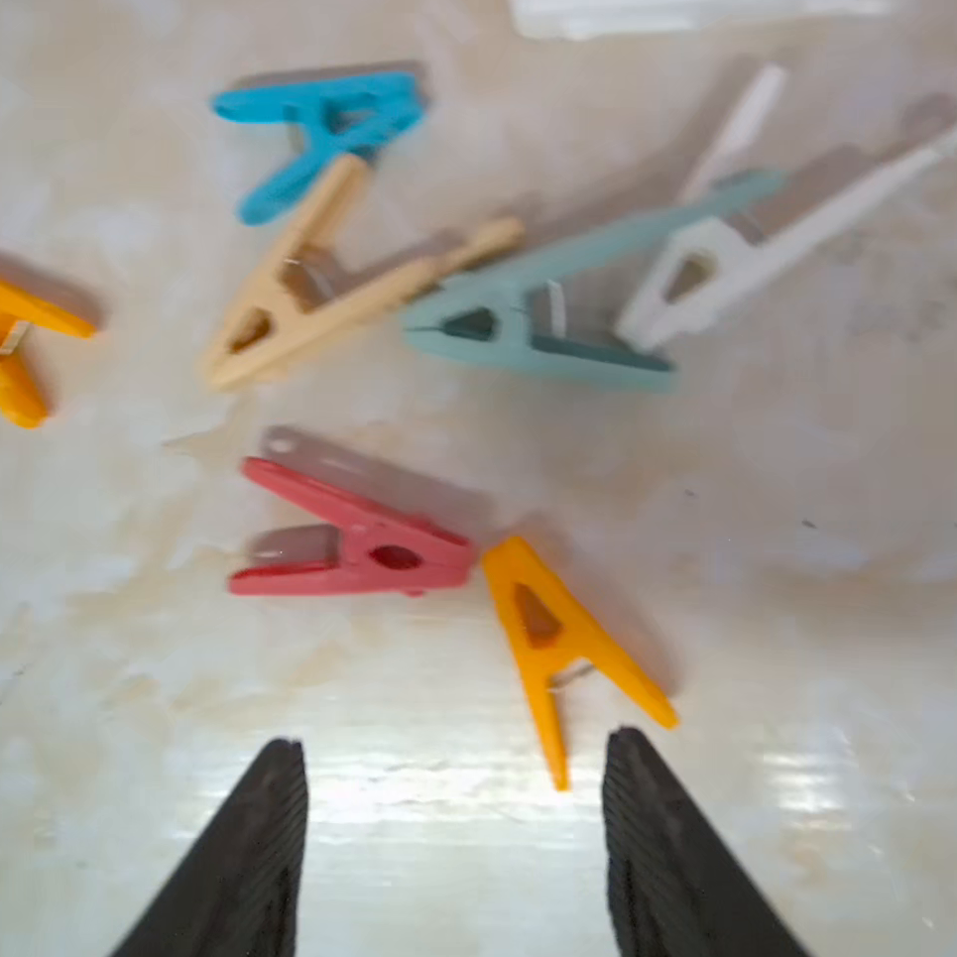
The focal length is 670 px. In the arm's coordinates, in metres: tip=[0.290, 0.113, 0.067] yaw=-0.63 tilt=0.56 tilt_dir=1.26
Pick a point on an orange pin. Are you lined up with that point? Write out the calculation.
Orange pin: pixel (555, 647)
Going straight down, the gripper lands at: (509, 667)
Error right in the image ≈ 0.010 m
Error up in the image ≈ 0.005 m
Image right, in the arm's axes = (cos(yaw), sin(yaw)) = (cos(-0.63), sin(-0.63)) = (0.808, -0.589)
Image up, in the arm's axes = (-sin(yaw), cos(yaw)) = (0.589, 0.808)
Move = error right * image right + error up * image up = 0.010 * (0.808, -0.589) + 0.005 * (0.589, 0.808) = (0.011, -0.002) m
Target = tip + move = (0.290, 0.113) + (0.011, -0.002) = (0.301, 0.111) m
Distance to move = sqrt(0.011^2 + (-0.002)^2) = 0.011 m
Lined up (within 0.02 m)? 0.011 < 0.02, so yes
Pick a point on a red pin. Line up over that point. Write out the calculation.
Red pin: pixel (360, 549)
Going straight down, the gripper lands at: (509, 667)
Error right in the image ≈ -0.033 m
Error up in the image ≈ 0.024 m
Image right, in the arm's axes = (cos(yaw), sin(yaw)) = (cos(-0.63), sin(-0.63)) = (0.808, -0.589)
Image up, in the arm's axes = (-sin(yaw), cos(yaw)) = (0.589, 0.808)
Move = error right * image right + error up * image up = -0.033 * (0.808, -0.589) + 0.024 * (0.589, 0.808) = (-0.013, 0.039) m
Target = tip + move = (0.290, 0.113) + (-0.013, 0.039) = (0.277, 0.152) m
Distance to move = sqrt((-0.013)^2 + 0.039^2) = 0.041 m
Lined up before the move (within 0.02 m)? 0.041 >= 0.02, so no
